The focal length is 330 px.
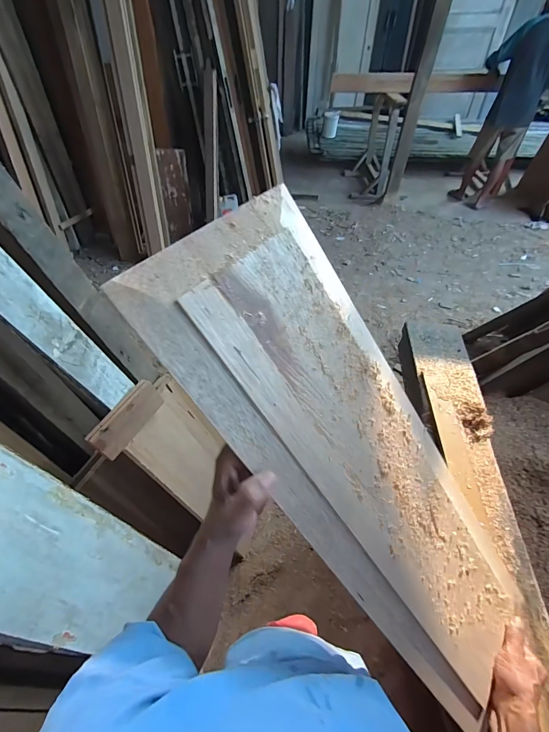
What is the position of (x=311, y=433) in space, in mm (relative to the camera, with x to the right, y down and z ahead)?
(40, 77, 357)

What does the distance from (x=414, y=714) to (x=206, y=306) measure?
143.0cm

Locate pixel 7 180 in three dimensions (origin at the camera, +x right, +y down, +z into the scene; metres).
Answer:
(-0.523, -0.357, 0.663)

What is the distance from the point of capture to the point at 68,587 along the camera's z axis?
65.7 centimetres

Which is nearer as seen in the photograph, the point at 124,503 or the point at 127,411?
the point at 127,411

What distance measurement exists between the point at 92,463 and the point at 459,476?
3.195ft

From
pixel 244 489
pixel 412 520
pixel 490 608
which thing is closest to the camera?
pixel 244 489

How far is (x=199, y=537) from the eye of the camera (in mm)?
351

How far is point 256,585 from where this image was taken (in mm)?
1208

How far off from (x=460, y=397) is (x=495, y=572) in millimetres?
544

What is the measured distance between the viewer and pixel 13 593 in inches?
22.11

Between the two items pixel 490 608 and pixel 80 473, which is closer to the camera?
pixel 490 608

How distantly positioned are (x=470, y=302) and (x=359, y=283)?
78.8 centimetres

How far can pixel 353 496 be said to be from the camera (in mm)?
375

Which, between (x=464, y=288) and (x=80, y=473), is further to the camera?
(x=464, y=288)

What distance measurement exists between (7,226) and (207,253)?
0.593 m

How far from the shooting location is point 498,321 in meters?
2.091

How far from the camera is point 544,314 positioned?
178.8cm

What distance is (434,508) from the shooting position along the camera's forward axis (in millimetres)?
457

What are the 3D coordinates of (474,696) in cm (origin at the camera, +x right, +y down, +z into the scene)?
(29.8, 49.5, 45.5)

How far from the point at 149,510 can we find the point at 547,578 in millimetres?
1204

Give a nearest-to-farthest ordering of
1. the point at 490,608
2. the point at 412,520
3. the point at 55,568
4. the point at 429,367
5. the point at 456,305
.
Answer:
1. the point at 412,520
2. the point at 490,608
3. the point at 55,568
4. the point at 429,367
5. the point at 456,305

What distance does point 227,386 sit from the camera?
1.041 ft
